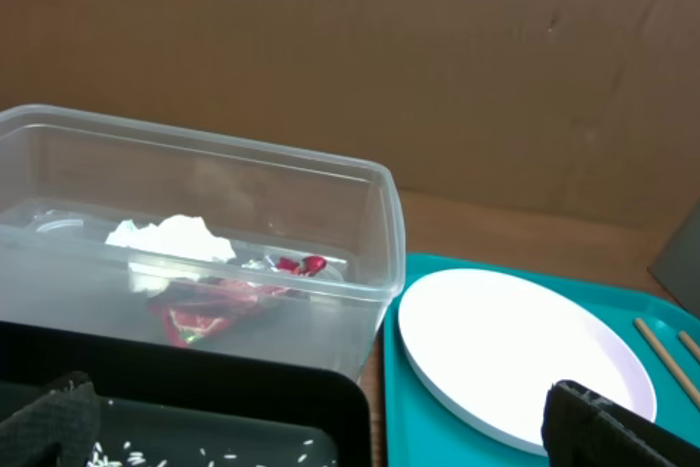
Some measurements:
fingertip-to-black tray located at (222, 404) lateral offset = left: 60 millimetres
required vertical gripper shift to the black tray located at (222, 404), wrist frame = down: 140 millimetres
the black tray located at (222, 404) depth along approach from the jaw tips = 133 millimetres
